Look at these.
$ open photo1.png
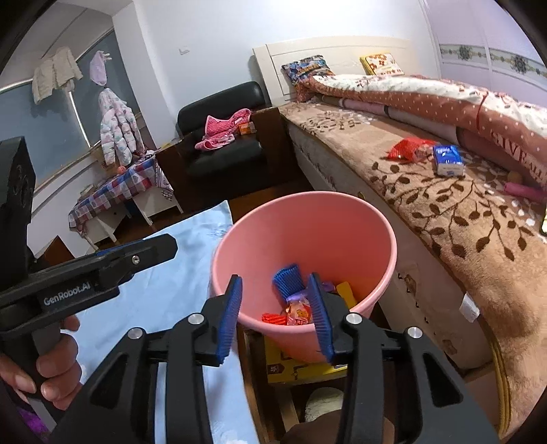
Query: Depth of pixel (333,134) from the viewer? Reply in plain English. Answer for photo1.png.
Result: The depth of pixel (333,134) is 25 in.
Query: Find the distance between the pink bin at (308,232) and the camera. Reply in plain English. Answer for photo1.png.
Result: Looking through the camera, the pink bin at (308,232) is about 14 in away.
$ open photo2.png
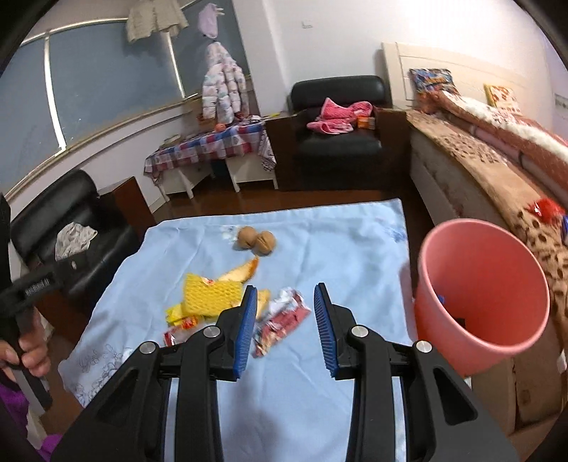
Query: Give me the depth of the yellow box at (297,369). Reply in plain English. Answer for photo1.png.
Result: The camera is separated from the yellow box at (297,369) by 13 in.
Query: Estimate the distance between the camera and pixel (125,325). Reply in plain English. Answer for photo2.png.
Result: Pixel (125,325) has a depth from the camera of 10 in.
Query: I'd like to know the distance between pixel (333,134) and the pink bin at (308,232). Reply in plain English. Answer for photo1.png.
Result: Straight-line distance, pixel (333,134) to the pink bin at (308,232): 17 in.
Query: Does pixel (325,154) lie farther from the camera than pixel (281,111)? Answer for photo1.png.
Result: no
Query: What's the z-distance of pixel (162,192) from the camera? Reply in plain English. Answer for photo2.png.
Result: Judging by eye, pixel (162,192) is 79 in from the camera.
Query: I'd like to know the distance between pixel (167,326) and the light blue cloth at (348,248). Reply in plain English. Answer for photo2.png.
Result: Pixel (167,326) and the light blue cloth at (348,248) are 11 in apart.
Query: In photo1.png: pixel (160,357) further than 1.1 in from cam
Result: yes
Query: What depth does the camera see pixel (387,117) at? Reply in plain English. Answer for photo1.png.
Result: The estimated depth of pixel (387,117) from the camera is 24 in.
